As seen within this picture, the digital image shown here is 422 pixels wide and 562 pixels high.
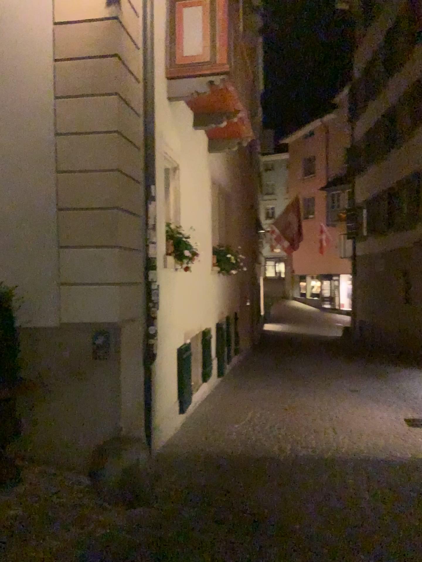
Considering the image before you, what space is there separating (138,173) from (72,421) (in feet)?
7.36

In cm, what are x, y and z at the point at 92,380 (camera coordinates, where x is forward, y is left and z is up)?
(391, 98, -87)

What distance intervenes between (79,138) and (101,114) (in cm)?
28

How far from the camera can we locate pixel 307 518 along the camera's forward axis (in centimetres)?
338

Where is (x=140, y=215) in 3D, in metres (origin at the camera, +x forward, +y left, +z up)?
(4.31, 0.64, 0.55)

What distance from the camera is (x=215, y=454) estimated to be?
4.71 metres

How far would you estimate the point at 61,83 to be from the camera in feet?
12.9

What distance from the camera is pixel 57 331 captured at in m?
3.95

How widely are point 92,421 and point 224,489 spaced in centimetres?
123

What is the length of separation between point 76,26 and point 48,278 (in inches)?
84.0

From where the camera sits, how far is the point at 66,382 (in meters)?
3.93

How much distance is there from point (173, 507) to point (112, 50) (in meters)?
3.73

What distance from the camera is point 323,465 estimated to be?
442cm

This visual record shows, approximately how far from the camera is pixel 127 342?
13.5 ft

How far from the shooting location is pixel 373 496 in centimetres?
377

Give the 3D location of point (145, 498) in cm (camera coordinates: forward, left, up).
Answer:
(373, 52, -178)

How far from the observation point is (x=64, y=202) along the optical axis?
3955mm

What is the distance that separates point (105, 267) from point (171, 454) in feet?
6.74
